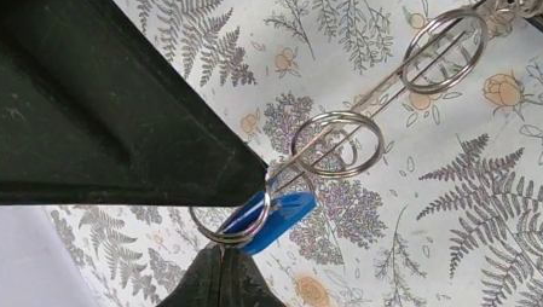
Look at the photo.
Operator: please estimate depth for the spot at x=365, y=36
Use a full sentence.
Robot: The camera is separated from the spot at x=365, y=36 by 312 mm.
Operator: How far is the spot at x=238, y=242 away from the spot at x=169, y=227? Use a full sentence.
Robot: The direct distance between the spot at x=238, y=242 and the spot at x=169, y=227 works out to 363 mm.
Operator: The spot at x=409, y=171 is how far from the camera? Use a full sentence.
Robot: The spot at x=409, y=171 appears at a camera distance of 325 mm.
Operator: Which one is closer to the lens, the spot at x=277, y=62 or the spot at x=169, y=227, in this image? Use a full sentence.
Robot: Comparing how far the spot at x=277, y=62 and the spot at x=169, y=227 are from the camera, the nearer is the spot at x=277, y=62.
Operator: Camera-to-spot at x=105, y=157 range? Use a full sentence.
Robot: The distance between the lens and the spot at x=105, y=157 is 122 mm.
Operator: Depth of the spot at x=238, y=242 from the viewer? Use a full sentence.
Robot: In this image, the depth of the spot at x=238, y=242 is roughly 143 mm.
